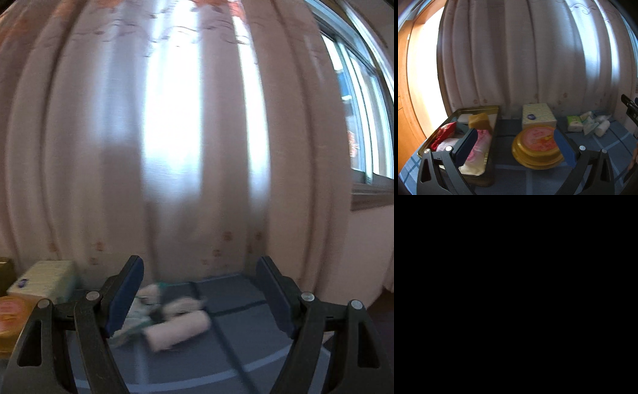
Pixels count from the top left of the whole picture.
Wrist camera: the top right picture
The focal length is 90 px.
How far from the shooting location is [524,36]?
0.756 ft

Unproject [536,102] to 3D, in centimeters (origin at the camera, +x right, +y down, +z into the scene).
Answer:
(8.0, 0.0, 33.8)

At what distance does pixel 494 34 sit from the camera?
23.0cm

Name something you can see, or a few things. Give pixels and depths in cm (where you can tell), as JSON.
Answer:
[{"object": "red pouch", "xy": [446, 130], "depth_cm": 19.2}, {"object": "pink curtain", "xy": [518, 60], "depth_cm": 26.4}, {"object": "blue checked tablecloth", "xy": [614, 144]}, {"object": "round gold tin", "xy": [537, 147], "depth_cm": 14.3}, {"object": "white sponge", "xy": [463, 117], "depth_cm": 29.4}, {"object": "gold metal tray", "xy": [482, 108], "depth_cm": 34.9}]

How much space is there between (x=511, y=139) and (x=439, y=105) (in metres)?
0.497

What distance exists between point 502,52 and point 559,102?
0.885 feet

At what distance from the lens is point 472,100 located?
335 millimetres

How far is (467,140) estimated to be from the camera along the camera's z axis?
0.251 feet

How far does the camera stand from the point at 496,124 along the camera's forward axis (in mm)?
256

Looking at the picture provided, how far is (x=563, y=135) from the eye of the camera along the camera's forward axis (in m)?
0.084

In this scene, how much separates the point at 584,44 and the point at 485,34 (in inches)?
14.00

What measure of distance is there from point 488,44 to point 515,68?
12.2cm

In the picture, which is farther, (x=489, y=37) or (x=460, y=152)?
(x=489, y=37)

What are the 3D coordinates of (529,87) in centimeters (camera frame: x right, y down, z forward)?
(4.8, -4.9, 31.0)

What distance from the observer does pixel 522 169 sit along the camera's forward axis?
5.78 inches

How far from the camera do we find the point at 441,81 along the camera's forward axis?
34.1cm

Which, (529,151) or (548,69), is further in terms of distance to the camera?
(548,69)
